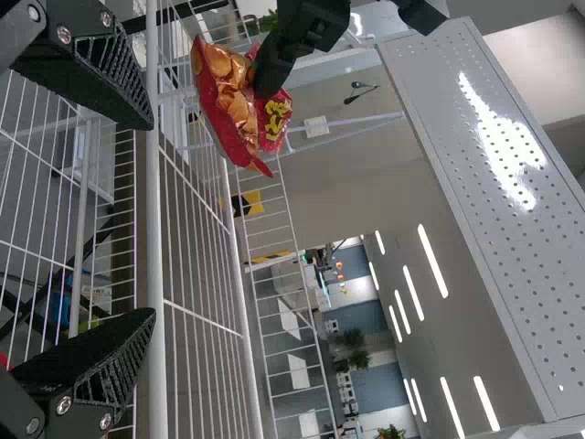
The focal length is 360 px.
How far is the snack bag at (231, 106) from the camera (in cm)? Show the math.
Real size ≈ 5.8 cm
Edges: (205, 111), (253, 103)
Size in the image = √((253 - 205)² + (111 - 103)²) = 49 px
Distance from the camera = focal length × real size / size in the image = 360 × 5.8 / 49 = 42.6 cm
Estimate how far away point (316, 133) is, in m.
1.92
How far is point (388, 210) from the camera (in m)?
2.17
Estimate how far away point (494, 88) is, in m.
0.63
